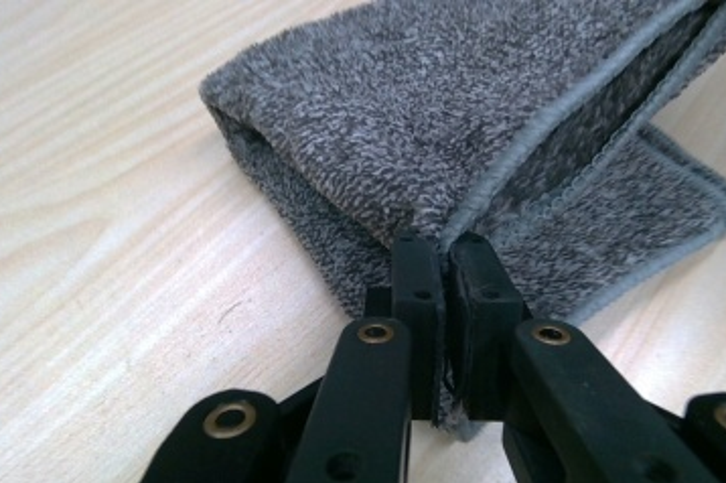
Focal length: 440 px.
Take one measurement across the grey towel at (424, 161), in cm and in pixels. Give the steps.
Real size ≈ 17.8 cm
Endpoints: (238, 161), (694, 161)
Size in the image = 694 - 238 = 456 px
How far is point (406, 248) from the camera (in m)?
0.093
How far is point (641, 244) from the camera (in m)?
0.146
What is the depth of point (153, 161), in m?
0.168
